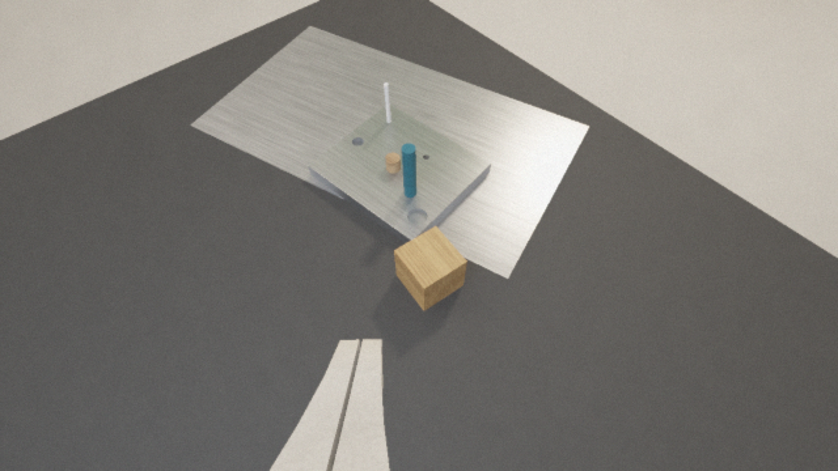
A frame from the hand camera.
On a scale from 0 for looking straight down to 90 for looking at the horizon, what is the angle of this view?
33 deg.
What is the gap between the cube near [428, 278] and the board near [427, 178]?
14 mm.
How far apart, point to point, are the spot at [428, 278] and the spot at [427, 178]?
134 mm.
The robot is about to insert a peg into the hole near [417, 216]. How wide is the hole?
19 mm.
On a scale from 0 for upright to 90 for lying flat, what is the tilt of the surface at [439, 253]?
90 deg.
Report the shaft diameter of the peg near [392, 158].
15 mm.
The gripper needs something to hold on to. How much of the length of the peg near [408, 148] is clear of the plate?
63 mm.
